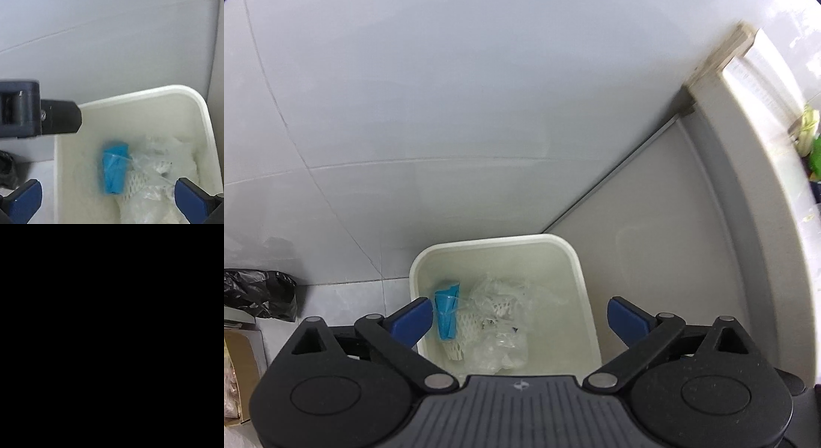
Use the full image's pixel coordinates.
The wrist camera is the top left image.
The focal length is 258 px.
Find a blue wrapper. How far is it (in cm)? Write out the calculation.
Position in the image: (115, 164)
Endpoints: (116, 143), (116, 194)
Span in pixels = 194 - 143 = 51 px
True span ~ 10.2 cm
Depth = focal length * true span / span in pixels = 258 * 10.2 / 51 = 51.6 cm
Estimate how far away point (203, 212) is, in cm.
9.7
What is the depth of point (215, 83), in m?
0.38
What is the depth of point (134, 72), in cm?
40.9
